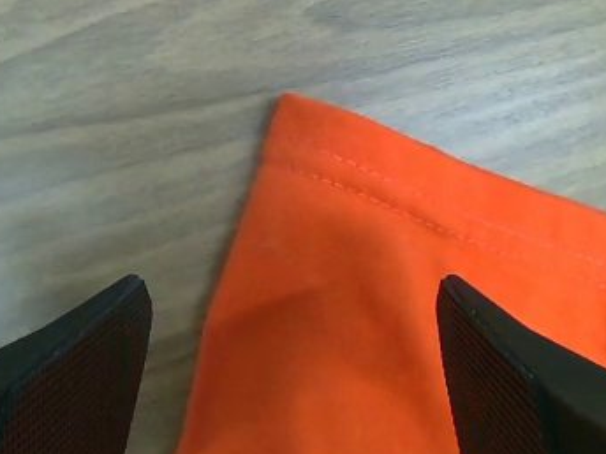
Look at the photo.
Of the surface at (x=125, y=310) and the surface at (x=138, y=81), the camera is farther from the surface at (x=138, y=81).
Looking through the camera, the surface at (x=333, y=370) is about 18.4 centimeters away.
The 3D distance between the surface at (x=125, y=310) and the surface at (x=37, y=73) comes to 7.0 centimeters.
From the look of it, the surface at (x=106, y=349) is 12.1 centimeters from the camera.
